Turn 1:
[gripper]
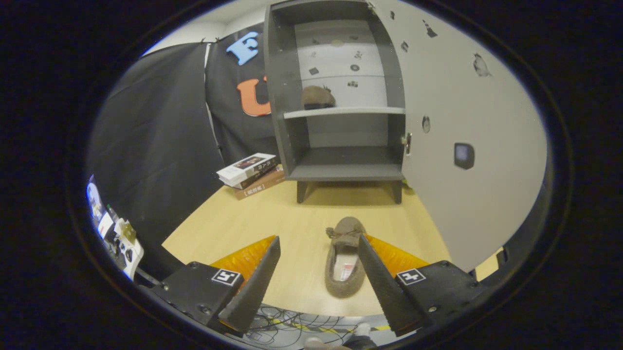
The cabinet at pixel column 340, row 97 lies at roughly 0.564 metres from the camera.
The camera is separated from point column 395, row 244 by 0.322 metres.
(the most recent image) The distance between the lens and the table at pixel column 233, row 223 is 0.454 metres.
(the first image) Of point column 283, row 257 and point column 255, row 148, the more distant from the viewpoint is point column 255, row 148.
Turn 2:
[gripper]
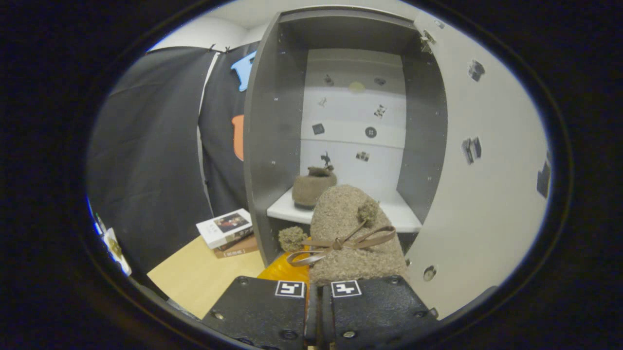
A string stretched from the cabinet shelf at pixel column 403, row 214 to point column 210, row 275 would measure 0.664 metres.
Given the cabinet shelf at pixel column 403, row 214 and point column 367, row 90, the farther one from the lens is point column 367, row 90.
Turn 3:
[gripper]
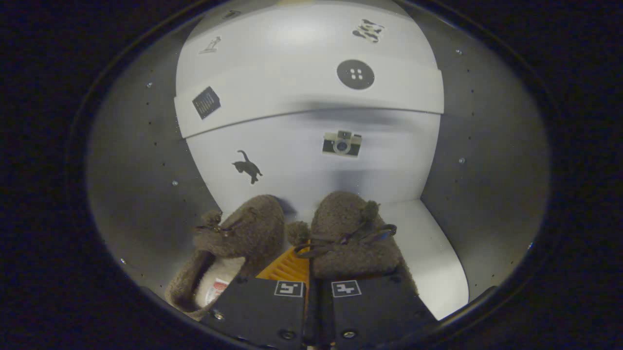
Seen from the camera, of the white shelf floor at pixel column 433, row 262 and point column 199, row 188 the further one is point column 199, row 188.
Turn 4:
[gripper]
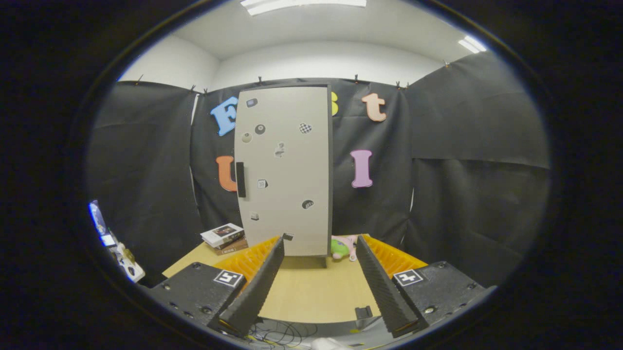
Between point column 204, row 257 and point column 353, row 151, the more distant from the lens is point column 353, row 151.
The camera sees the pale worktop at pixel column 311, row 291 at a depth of 0.501 metres.
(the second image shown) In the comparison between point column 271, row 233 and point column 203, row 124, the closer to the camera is point column 271, row 233.
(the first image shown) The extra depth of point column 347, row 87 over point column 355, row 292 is 0.311 metres.
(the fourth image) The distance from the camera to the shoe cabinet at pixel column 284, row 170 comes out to 0.580 metres.
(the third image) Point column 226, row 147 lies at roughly 0.176 metres from the camera.
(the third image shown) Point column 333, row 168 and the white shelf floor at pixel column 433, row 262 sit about 0.197 metres from each other.
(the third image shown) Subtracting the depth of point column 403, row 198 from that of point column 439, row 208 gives -0.054 metres.
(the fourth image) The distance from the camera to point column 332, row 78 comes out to 1.014 metres.
